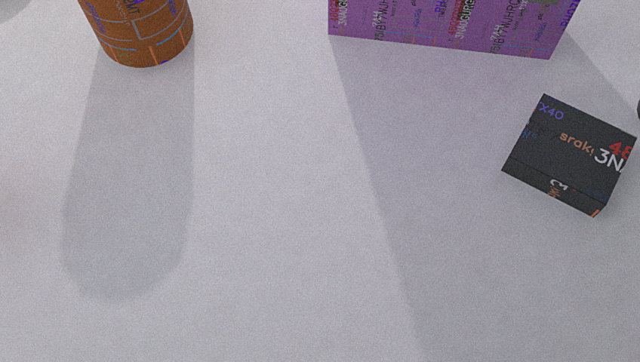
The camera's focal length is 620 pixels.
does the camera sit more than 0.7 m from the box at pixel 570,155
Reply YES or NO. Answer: NO.
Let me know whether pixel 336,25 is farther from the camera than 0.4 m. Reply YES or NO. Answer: YES.
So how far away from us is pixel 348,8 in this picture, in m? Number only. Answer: 0.548
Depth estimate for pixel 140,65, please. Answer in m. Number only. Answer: 0.562
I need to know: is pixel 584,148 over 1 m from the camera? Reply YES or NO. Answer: NO.
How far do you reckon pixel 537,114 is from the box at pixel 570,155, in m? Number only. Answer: 0.044
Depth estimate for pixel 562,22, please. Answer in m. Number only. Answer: 0.522
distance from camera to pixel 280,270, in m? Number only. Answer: 0.486
